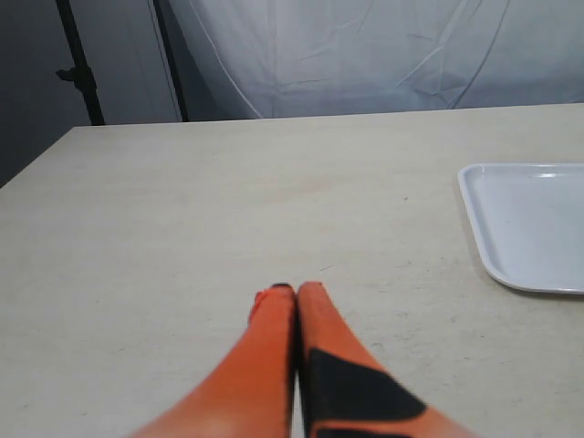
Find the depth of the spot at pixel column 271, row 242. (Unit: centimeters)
roughly 44.4 centimeters
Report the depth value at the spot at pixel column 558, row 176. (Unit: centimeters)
roughly 50.8 centimeters
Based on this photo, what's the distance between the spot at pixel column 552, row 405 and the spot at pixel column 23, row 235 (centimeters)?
roughly 50.4 centimeters
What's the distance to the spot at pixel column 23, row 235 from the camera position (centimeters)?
roughly 48.8 centimeters
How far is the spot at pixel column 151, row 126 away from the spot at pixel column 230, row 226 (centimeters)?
roughly 33.9 centimeters
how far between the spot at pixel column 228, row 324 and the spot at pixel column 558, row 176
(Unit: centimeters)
roughly 40.0 centimeters
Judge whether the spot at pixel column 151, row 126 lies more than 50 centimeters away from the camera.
yes
